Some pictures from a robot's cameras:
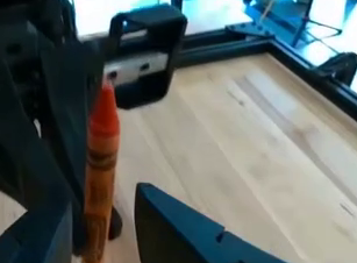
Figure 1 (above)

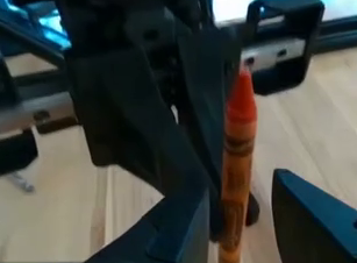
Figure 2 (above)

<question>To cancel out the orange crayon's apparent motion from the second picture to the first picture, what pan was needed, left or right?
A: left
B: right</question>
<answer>A</answer>
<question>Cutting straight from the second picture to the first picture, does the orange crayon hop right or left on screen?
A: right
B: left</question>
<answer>B</answer>
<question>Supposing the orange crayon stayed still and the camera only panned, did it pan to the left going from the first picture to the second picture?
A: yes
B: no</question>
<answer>A</answer>
